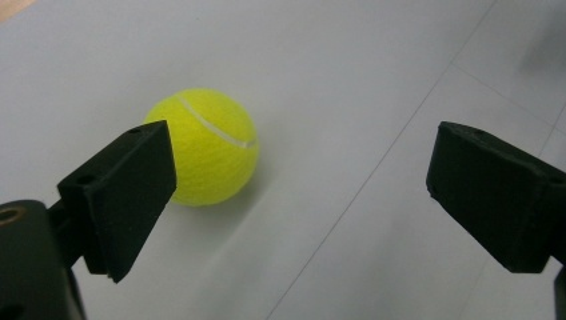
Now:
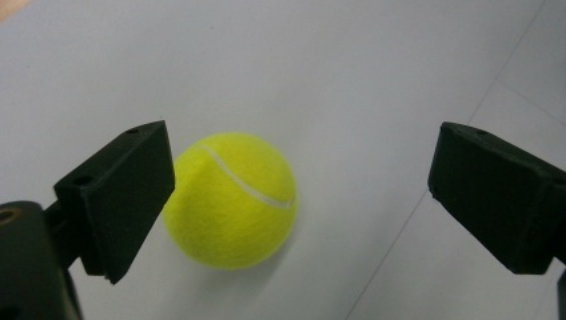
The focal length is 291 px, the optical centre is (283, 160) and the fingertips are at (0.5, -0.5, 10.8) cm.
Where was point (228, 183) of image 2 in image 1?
[197, 124]
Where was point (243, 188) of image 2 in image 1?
[209, 129]
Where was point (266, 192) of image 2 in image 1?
[228, 132]
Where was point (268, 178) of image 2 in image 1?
[231, 120]
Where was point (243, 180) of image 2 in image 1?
[208, 121]
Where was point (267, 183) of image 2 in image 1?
[230, 124]
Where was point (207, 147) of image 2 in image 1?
[181, 98]
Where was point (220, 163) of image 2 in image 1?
[191, 108]
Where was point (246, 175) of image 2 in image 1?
[211, 117]
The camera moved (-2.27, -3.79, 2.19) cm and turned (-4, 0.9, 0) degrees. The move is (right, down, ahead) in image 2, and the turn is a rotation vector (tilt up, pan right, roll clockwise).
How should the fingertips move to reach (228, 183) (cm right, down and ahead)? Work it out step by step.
Match in image 1: (197, 124)
Lens distortion: small
Without the rotation = (197, 124) rotated by (4, -0.9, 0) degrees = (191, 103)
Parallax in y = 103 − 183 = -80 px
Pixels from centre = 103 − 160 = -57 px
Depth = (focal length × move down − pixels from centre × move ahead) ÷ parallax = (291 × (-3.79) − (-57) × 2.19) ÷ (-80) = (-1102.89 − (-124.83)) ÷ (-80) = -978.06 ÷ (-80) = 12.2 cm
Right of the camera = (x − centre x) × depth ÷ focal length = (228 − 283) × 12.2 ÷ 291 = -2.3 cm
Down from the camera = (y − centre y) × depth ÷ focal length = (183 − 160) × 12.2 ÷ 291 = 1.0 cm
From the fingertips = (right, down, depth) − fingertips = (-2.3, 1.0, 12.2) − (0.5, -0.5, 10.8) = (-2.8, 1.5, 1.4) cm
If I closed now, would that point be between the fingertips? no
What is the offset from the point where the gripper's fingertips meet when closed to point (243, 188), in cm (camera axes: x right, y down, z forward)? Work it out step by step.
Match in image 1: (209, 129)
Lens distortion: small
Without the rotation = (209, 129) rotated by (4, -0.9, 0) degrees = (203, 108)
Parallax in y = 108 − 188 = -80 px
Pixels from centre = 108 − 160 = -52 px
Depth = (focal length × move down − pixels from centre × move ahead) ÷ parallax = (291 × (-3.79) − (-52) × 2.19) ÷ (-80) = (-1102.89 − (-113.88)) ÷ (-80) = -989.01 ÷ (-80) = 12.4 cm
Right of the camera = (x − centre x) × depth ÷ focal length = (243 − 283) × 12.4 ÷ 291 = -1.7 cm
Down from the camera = (y − centre y) × depth ÷ focal length = (188 − 160) × 12.4 ÷ 291 = 1.2 cm
From the fingertips = (right, down, depth) − fingertips = (-1.7, 1.2, 12.4) − (0.5, -0.5, 10.8) = (-2.2, 1.7, 1.6) cm
If I closed now, would that point be between the fingertips? no
